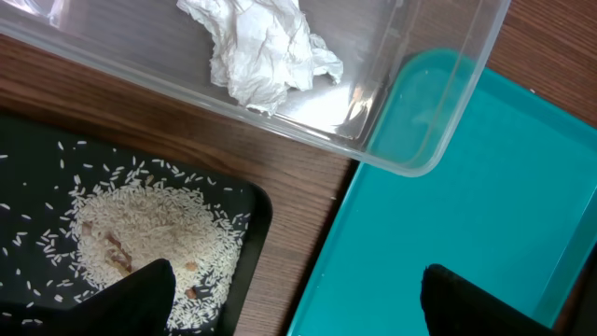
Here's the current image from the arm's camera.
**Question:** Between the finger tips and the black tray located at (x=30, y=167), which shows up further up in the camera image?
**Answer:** the black tray located at (x=30, y=167)

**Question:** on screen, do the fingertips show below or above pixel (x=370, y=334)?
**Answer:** above

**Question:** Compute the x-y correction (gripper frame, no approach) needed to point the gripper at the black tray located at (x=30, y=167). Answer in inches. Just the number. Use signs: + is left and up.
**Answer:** (8.0, -1.1)

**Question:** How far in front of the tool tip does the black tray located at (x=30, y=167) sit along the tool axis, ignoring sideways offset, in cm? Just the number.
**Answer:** 13.3

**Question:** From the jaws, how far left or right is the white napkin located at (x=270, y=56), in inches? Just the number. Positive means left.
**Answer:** 0.8

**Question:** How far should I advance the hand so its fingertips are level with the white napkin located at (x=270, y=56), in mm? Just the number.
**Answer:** 156

